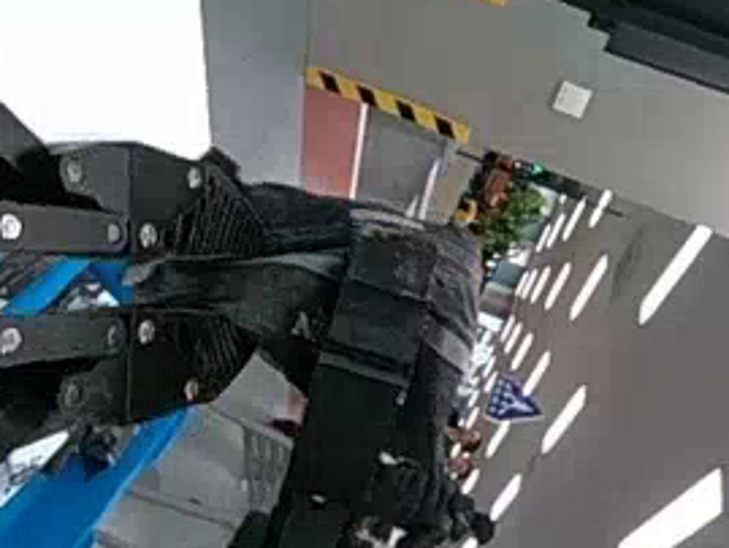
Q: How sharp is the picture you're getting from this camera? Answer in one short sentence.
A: It's rather soft and blurry, with little fine detail in the background.
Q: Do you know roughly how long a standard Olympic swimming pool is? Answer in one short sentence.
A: An Olympic swimming pool is 50 metres long.
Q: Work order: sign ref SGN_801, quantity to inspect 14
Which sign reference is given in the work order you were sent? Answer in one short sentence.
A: The sign reference is SGN_801.
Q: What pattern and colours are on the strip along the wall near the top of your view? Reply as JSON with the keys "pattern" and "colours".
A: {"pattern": "diagonal stripes", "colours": ["yellow", "black"]}
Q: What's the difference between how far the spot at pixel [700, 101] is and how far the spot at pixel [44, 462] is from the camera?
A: The spot at pixel [700, 101] is 1.50 metres farther back.
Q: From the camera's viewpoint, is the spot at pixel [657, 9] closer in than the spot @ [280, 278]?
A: no
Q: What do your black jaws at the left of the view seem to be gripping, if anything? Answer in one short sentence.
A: They seem to be closed on a dark, crumpled, fabric-like item.
